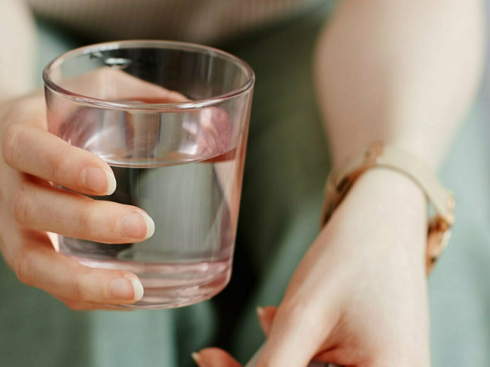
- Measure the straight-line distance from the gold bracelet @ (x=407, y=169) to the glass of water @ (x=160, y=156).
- Approx. 148 millimetres.
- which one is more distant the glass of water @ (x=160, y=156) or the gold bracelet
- The gold bracelet.
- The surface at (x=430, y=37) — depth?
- Approx. 662 millimetres.
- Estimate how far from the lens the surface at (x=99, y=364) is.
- Approx. 649 millimetres.
